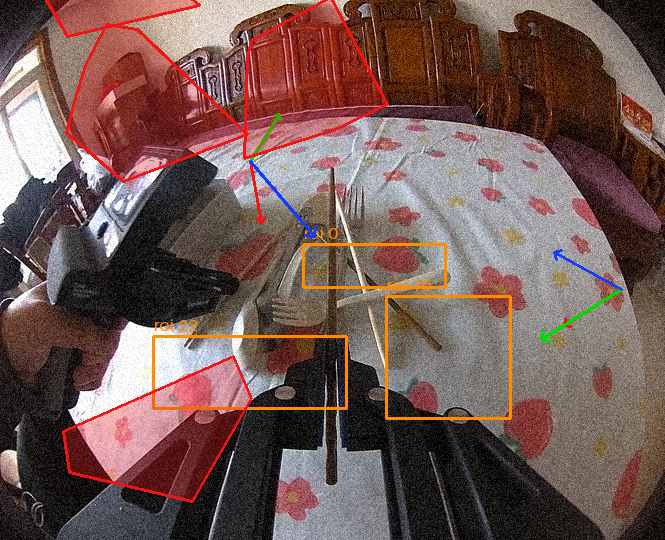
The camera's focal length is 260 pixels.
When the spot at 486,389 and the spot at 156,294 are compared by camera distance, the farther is the spot at 486,389.
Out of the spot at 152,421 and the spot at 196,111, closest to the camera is the spot at 152,421.
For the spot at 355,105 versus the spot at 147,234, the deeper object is the spot at 355,105.
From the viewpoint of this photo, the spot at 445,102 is 855 mm away.
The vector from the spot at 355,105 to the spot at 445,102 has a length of 424 mm.
